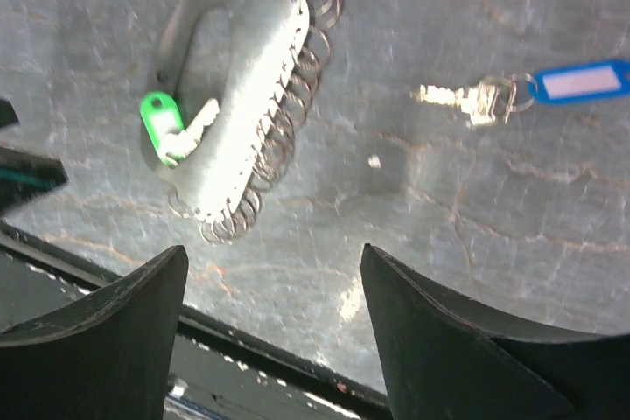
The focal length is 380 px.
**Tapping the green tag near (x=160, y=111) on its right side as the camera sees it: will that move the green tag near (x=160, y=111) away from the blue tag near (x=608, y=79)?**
Yes

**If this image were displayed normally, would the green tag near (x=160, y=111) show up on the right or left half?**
Left

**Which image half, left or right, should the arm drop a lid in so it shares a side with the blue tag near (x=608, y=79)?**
Right

